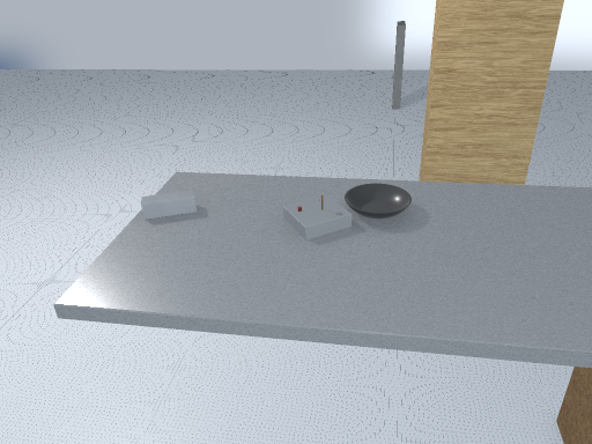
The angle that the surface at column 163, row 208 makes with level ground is 90 degrees.
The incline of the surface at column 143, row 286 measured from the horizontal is 0 degrees.
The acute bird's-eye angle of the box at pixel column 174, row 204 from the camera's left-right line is 14 degrees.
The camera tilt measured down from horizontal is 30 degrees.
